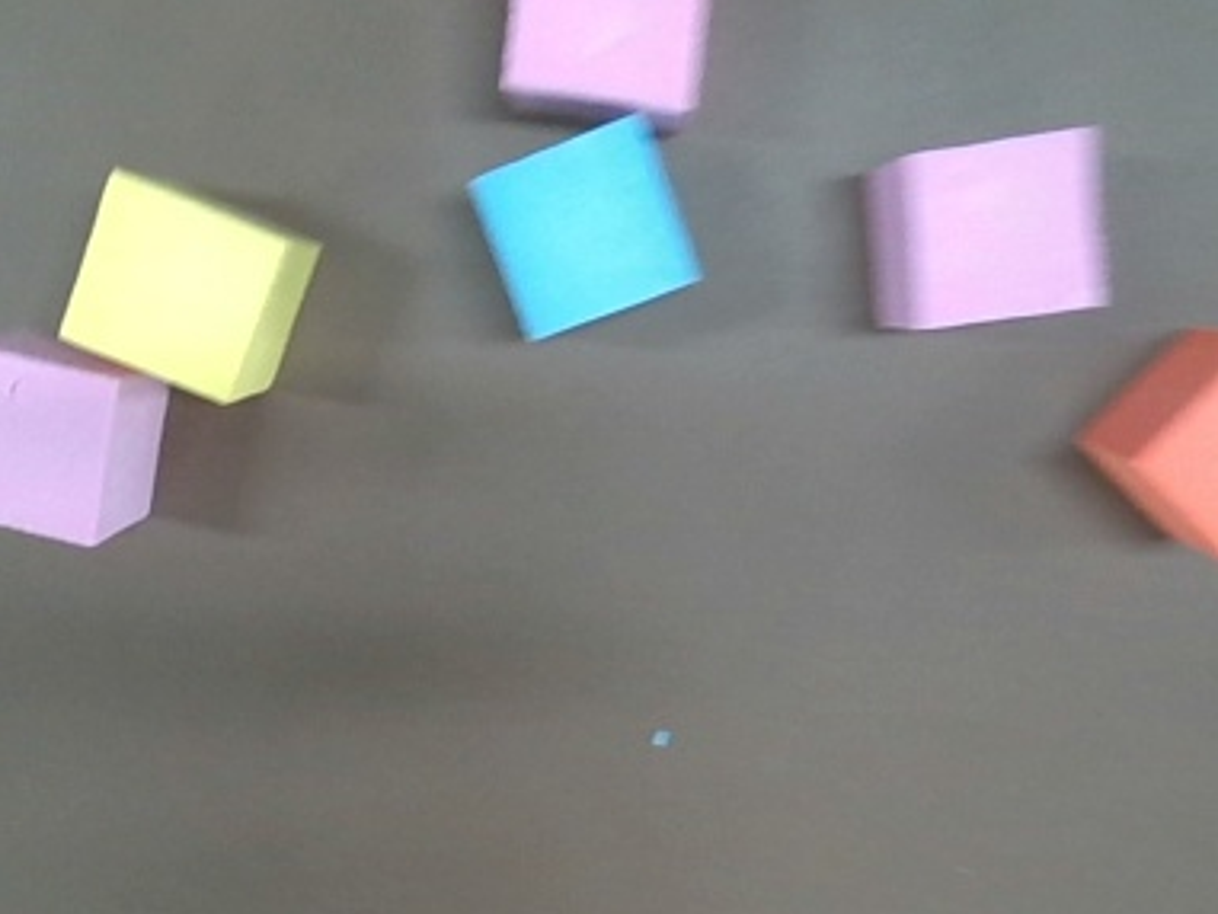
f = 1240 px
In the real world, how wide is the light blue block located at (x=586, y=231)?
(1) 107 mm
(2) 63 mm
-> (2) 63 mm
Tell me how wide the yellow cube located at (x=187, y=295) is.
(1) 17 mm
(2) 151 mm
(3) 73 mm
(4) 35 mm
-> (3) 73 mm
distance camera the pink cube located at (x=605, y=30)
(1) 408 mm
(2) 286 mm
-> (1) 408 mm
